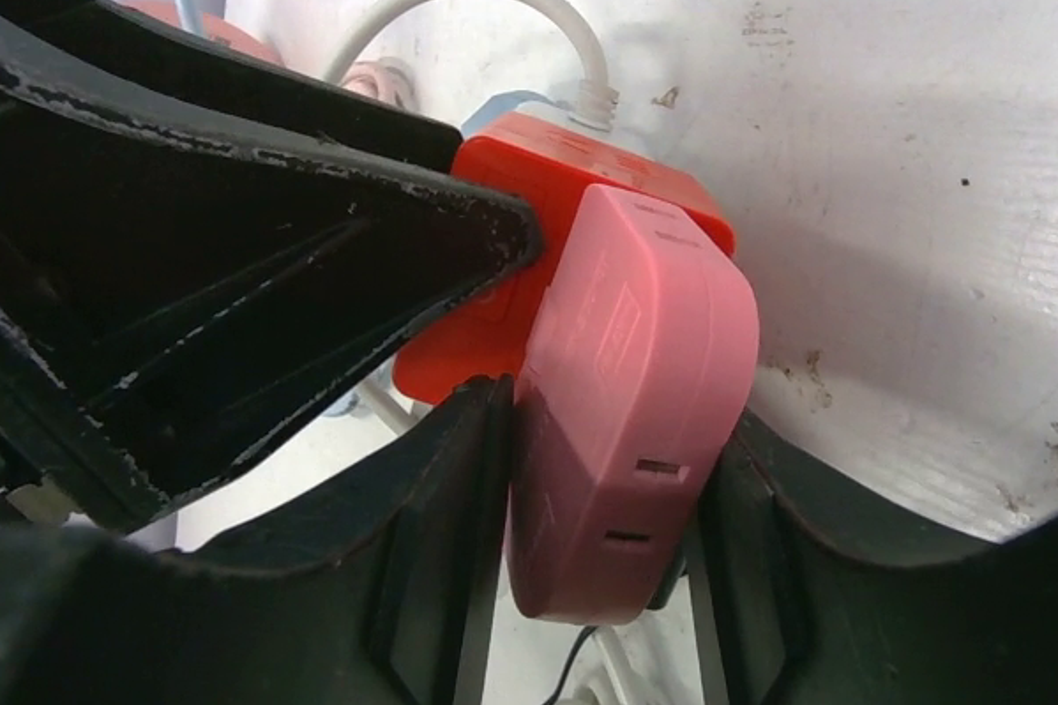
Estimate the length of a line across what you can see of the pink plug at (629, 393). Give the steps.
Real span: about 6.4 cm
Endpoints: (550, 618), (690, 220)
Span in pixels = sqrt((690 - 550)^2 + (618 - 220)^2) = 422 px
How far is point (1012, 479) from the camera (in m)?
0.163
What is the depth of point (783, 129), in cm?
20.7
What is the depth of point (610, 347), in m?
0.109
